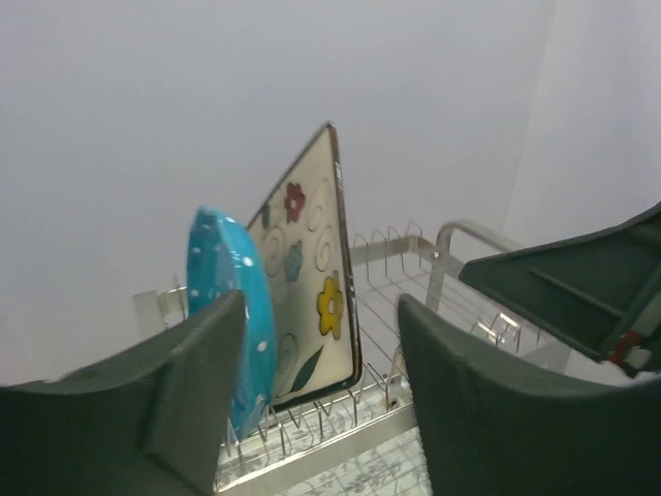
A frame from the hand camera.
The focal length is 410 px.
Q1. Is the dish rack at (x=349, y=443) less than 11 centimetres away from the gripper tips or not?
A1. no

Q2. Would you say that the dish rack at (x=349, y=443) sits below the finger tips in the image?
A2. yes

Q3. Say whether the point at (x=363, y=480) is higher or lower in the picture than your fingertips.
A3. lower

